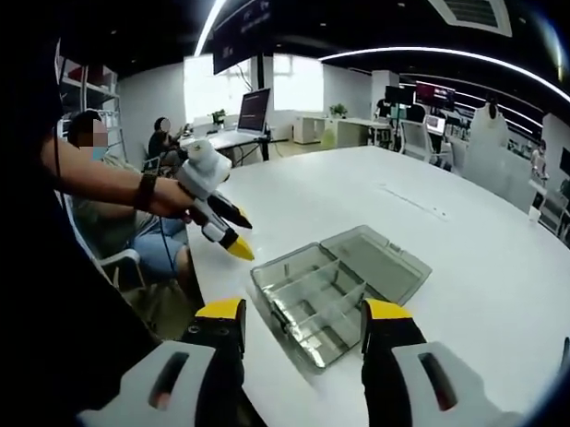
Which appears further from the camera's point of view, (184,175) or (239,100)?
(239,100)

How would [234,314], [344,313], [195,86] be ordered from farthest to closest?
[195,86], [344,313], [234,314]

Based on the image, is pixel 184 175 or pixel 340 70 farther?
pixel 340 70

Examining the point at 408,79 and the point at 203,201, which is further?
the point at 408,79

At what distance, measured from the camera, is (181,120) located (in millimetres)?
3692

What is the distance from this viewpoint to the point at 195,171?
0.826 ft

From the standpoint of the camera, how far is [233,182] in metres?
0.686

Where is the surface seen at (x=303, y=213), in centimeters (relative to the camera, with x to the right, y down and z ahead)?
(4.6, 0.0, 47.3)

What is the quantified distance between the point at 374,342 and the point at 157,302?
1.364 m

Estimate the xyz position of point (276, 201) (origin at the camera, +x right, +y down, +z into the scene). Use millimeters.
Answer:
(-24, -33, 534)

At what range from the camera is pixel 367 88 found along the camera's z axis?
5.347 metres

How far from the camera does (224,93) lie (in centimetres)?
391.5

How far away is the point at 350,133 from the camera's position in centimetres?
414.8

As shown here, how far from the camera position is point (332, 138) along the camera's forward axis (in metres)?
4.177

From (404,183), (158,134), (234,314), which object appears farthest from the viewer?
(158,134)

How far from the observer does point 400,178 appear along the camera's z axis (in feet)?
2.190

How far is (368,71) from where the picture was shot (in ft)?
16.195

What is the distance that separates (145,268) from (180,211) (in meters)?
0.634

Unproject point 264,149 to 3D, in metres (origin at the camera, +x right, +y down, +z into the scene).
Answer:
(-0.121, -0.365, 1.075)

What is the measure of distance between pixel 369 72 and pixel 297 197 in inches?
286.10

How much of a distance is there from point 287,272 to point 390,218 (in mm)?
303

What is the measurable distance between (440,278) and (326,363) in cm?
26.4

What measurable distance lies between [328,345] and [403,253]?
0.199 metres
